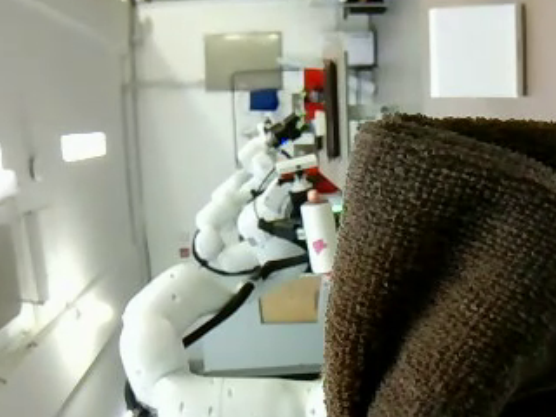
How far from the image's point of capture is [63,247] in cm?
405.0

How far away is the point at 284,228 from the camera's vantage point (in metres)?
1.179

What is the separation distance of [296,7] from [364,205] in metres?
6.270

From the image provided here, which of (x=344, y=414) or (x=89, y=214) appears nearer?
(x=344, y=414)

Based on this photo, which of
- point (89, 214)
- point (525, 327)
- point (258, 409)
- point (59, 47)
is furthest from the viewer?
point (89, 214)

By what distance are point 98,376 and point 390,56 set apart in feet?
11.384

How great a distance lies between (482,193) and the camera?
0.361 feet

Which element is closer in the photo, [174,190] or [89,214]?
[89,214]

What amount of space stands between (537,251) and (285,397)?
95.2cm

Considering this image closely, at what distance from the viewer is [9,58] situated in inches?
133.02

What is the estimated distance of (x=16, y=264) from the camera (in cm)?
333.5

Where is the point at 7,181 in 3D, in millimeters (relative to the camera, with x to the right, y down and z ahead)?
(-1493, -169, 3301)

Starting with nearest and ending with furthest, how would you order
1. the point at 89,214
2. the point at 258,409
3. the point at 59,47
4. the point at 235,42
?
the point at 258,409
the point at 59,47
the point at 89,214
the point at 235,42

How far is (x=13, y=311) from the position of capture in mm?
3220

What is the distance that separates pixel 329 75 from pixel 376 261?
2.454m

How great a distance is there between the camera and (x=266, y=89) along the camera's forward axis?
241.35 inches

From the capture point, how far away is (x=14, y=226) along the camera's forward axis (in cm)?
336.1

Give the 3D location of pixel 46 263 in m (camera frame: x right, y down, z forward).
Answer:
(-1.434, 0.313, 3.737)

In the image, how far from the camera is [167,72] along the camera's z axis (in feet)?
19.769

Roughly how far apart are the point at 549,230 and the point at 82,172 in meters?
4.689

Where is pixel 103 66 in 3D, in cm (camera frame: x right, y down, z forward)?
(-147.0, -119.0, 511.8)

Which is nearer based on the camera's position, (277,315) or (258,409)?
(258,409)

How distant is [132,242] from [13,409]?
2791mm
